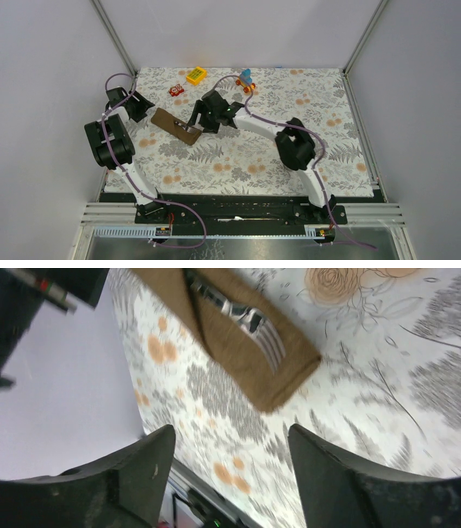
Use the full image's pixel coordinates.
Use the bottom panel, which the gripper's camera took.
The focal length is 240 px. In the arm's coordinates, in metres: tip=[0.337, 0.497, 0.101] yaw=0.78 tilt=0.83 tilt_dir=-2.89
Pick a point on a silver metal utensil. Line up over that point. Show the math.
Silver metal utensil: at (255, 322)
Going straight down, the gripper lands at: (290, 393)
Error right in the image ≈ -0.036 m
Error up in the image ≈ 0.053 m
Image right, in the arm's axes = (cos(yaw), sin(yaw)) = (cos(0.78), sin(0.78)) = (0.711, 0.703)
Image up, in the arm's axes = (-sin(yaw), cos(yaw)) = (-0.703, 0.711)
Move = error right * image right + error up * image up = -0.036 * (0.711, 0.703) + 0.053 * (-0.703, 0.711) = (-0.063, 0.012) m
New position = tip + move = (0.337, 0.497) + (-0.063, 0.012) = (0.274, 0.509) m
Length of the move = sqrt((-0.063)^2 + 0.012^2) = 0.064 m
Lined up already (within 0.02 m)? 0.064 >= 0.02, so no
